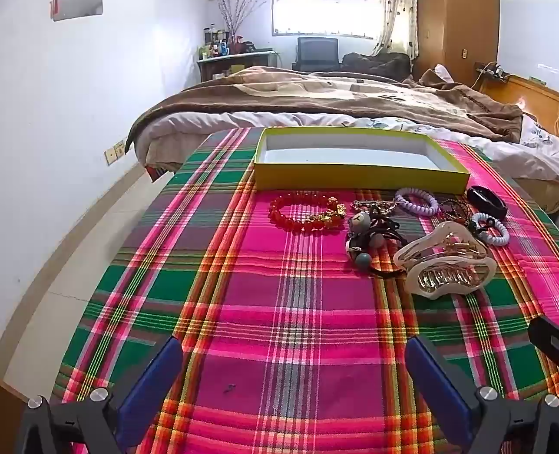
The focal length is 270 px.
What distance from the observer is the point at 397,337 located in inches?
6.07

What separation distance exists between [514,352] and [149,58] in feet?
7.387

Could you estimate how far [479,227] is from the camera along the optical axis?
23.2 centimetres

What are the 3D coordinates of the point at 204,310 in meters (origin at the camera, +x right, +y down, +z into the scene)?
(-0.055, 0.060, 0.182)

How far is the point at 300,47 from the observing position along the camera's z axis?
7.758ft

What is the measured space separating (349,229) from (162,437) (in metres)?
0.215

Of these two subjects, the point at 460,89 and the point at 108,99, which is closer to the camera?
the point at 108,99

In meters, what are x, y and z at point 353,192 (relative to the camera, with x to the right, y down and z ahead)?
(0.086, -0.042, 0.303)

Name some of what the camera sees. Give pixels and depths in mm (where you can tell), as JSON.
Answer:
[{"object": "lilac coil tie", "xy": [417, 202]}, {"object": "yellow box", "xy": [360, 179], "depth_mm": 299}, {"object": "brown blanket", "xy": [341, 97], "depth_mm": 993}, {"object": "red bead bracelet", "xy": [305, 213]}]

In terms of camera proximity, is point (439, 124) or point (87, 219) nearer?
point (439, 124)

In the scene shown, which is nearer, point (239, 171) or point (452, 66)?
point (239, 171)

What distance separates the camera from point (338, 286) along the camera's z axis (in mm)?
194

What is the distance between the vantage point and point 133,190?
57.86 inches

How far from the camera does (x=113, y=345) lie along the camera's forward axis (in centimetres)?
15.6

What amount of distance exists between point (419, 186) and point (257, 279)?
9.21 inches

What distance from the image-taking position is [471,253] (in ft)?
0.538

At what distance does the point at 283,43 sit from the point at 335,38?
1.802 ft

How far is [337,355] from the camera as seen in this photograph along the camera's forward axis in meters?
0.148
